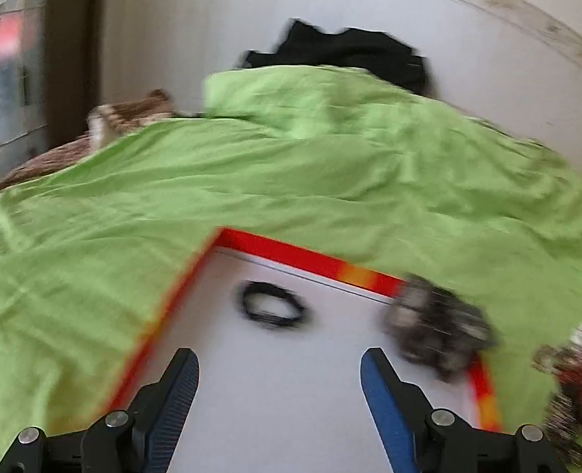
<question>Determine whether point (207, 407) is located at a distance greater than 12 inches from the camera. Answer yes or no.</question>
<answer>no</answer>
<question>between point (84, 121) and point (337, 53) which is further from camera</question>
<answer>point (84, 121)</answer>
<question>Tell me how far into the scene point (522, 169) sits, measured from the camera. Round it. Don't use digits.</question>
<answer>nineteen inches</answer>
